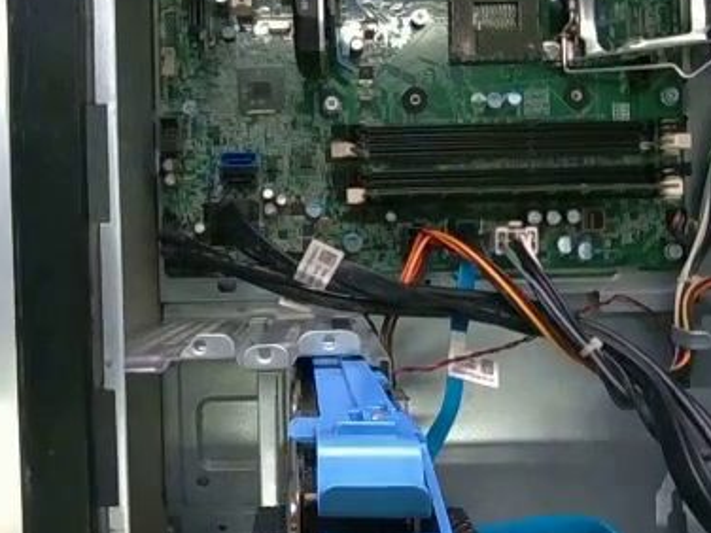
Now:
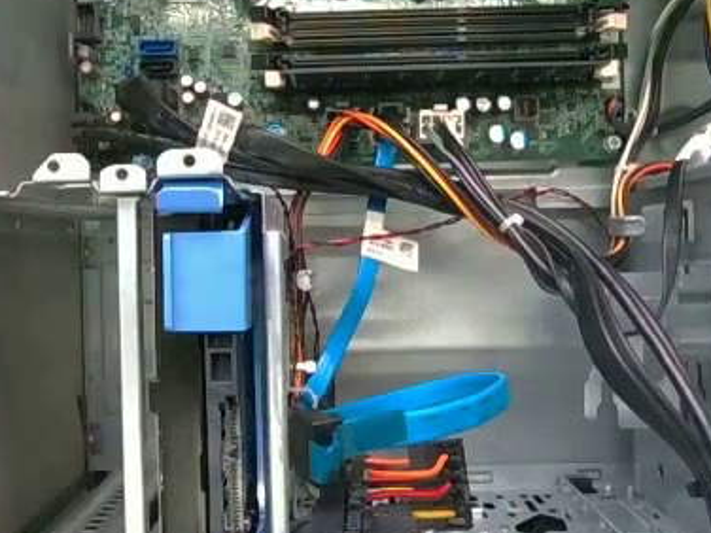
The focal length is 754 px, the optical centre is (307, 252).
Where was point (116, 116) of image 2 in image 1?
[200, 227]
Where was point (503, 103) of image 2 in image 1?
[572, 216]
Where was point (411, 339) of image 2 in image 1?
[475, 432]
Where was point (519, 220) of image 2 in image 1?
[598, 344]
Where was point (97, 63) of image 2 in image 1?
[179, 173]
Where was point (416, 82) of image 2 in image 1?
[490, 196]
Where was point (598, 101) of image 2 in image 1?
[659, 210]
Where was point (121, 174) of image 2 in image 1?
[264, 353]
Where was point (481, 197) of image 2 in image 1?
[561, 321]
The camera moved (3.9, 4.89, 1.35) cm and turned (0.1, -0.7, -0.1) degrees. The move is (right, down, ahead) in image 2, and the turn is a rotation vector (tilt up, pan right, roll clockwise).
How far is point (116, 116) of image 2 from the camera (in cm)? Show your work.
In image 1: (200, 227)
Lens distortion: small
With the camera's turn undone = (200, 227) rotated by (-0.1, 0.7, 0.1) degrees = (209, 228)
Shift in y = 228 - 116 = 112 px
Pixels from centre = 228 - 252 = -24 px
Depth = (focal length × move down - pixels from centre × move ahead) / shift = (754 × 4.89 - (-24) × 1.35) / 112 = (3687.06 - (-32.4)) / 112 = 3719.46 / 112 = 33.2 cm
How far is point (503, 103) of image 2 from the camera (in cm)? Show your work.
In image 1: (572, 216)
Lens distortion: small
With the camera's turn undone = (572, 216) rotated by (-0.1, 0.7, 0.1) degrees = (582, 218)
Shift in y = 218 - 103 = 115 px
Pixels from centre = 218 - 252 = -34 px
Depth = (focal length × move down - pixels from centre × move ahead) / shift = (754 × 4.89 - (-34) × 1.35) / 115 = (3687.06 - (-45.9)) / 115 = 3732.96 / 115 = 32.5 cm
